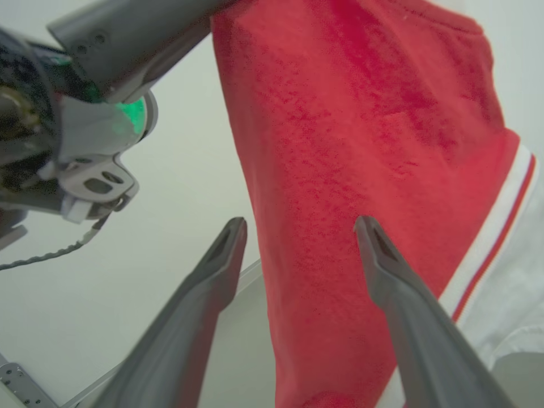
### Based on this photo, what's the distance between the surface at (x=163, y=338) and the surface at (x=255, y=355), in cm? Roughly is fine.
76cm

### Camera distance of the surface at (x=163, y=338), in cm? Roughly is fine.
7cm

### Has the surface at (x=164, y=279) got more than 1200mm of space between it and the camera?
no

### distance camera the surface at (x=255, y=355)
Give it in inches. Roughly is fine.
29in

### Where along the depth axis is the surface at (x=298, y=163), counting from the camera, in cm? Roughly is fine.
13cm

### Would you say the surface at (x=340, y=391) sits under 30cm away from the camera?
yes

